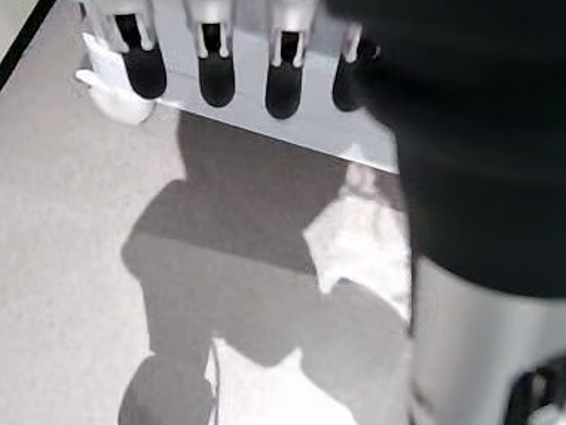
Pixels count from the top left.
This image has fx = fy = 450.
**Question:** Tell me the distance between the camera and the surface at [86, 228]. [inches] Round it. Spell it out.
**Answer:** Twenty-two inches.

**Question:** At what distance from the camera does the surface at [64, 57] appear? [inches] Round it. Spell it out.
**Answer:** Twenty-five inches.

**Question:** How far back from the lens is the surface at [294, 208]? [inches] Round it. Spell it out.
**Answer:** Twenty-four inches.

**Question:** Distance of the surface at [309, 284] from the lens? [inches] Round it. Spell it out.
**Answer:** Twenty-two inches.

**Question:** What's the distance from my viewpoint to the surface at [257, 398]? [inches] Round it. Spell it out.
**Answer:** Twenty inches.

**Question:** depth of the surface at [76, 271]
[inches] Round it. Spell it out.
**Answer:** Twenty-one inches.

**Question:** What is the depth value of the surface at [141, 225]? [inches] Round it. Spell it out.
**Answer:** Twenty-three inches.

